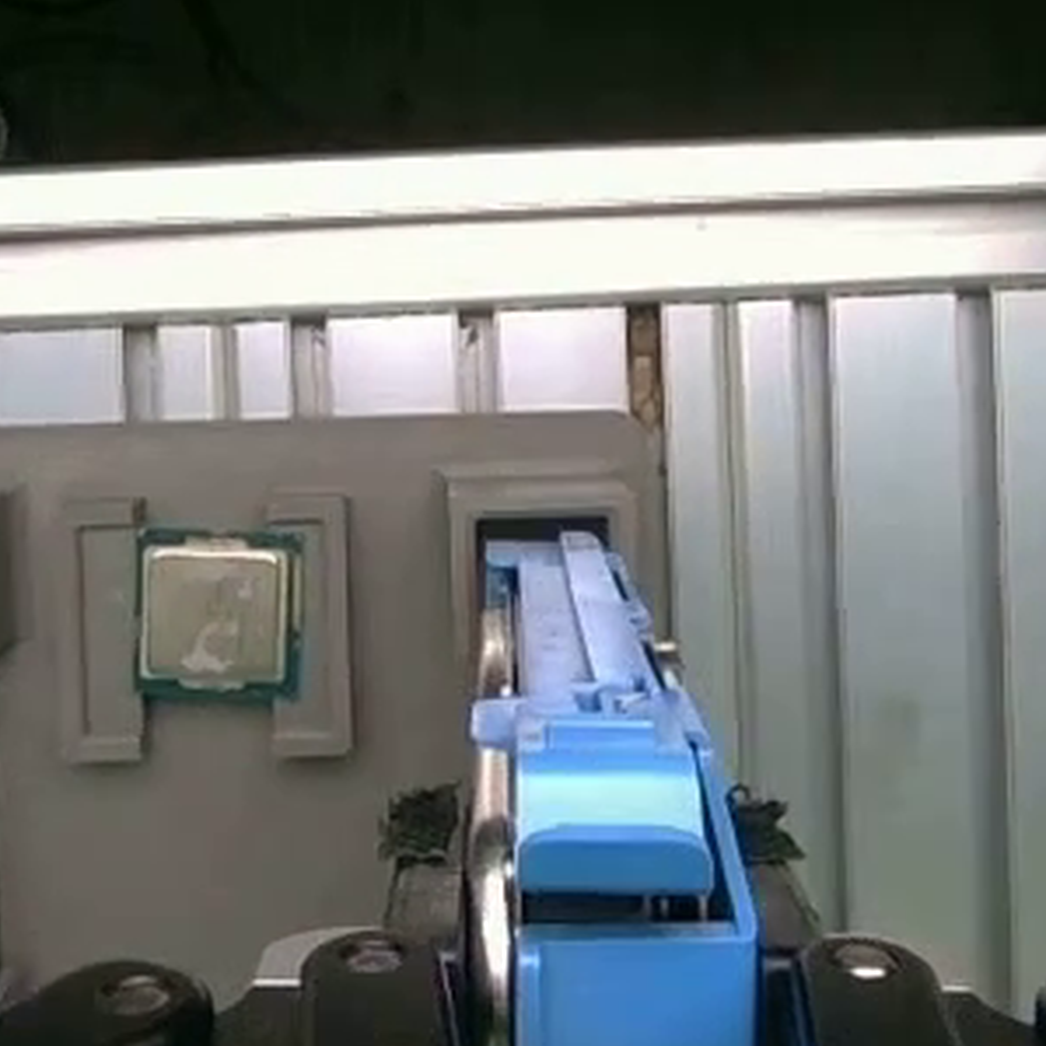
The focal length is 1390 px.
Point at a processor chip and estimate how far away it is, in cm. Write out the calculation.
Pixel: (218, 592)
Endpoints: (215, 697), (220, 533)
Apparent span = √((220 - 215)² + (697 - 533)²) = 164 px
Physical span ≈ 3.7 cm
Depth = focal length · physical span / apparent span = 1390 · 3.7 / 164 = 31.4 cm
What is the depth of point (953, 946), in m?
0.333
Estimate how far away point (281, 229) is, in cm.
32.7
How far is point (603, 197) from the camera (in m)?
0.328
